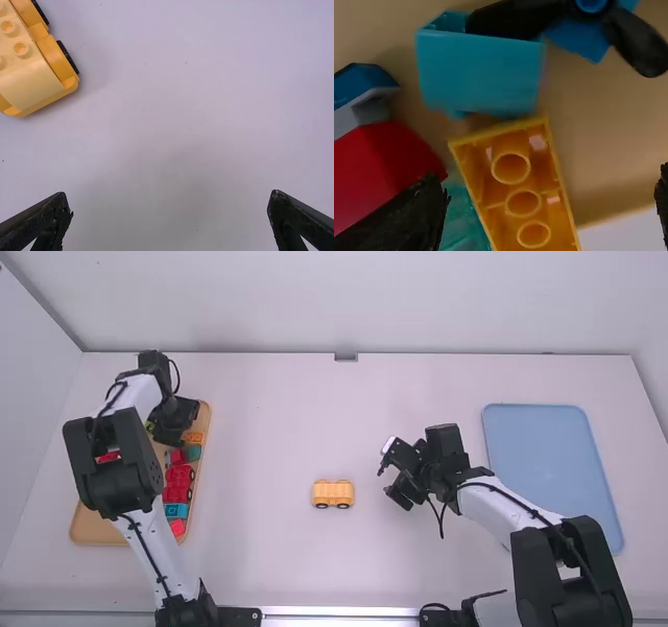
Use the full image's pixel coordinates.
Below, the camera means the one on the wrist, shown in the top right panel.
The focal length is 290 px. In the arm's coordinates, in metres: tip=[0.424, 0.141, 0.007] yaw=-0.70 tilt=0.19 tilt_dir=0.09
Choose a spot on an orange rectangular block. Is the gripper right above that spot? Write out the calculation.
Orange rectangular block: pixel (523, 203)
Where the gripper would land: (541, 169)
Offset right in the picture ≈ -0.007 m
Offset up in the picture ≈ -0.013 m
Picture right, in the arm's axes = (cos(yaw), sin(yaw)) = (cos(-0.70), sin(-0.70)) = (0.765, -0.644)
Picture up, in the arm's axes = (-sin(yaw), cos(yaw)) = (0.644, 0.765)
Move = offset right × picture right + offset up × picture up = -0.007 × (0.765, -0.644) + (-0.013) × (0.644, 0.765) = (-0.014, -0.005) m
Target = tip + move = (0.424, 0.141) + (-0.014, -0.005) = (0.410, 0.136) m
Length of the move = √((-0.014)² + (-0.005)²) = 0.015 m
Lined up (within 0.02 m)? 0.015 < 0.02, so yes
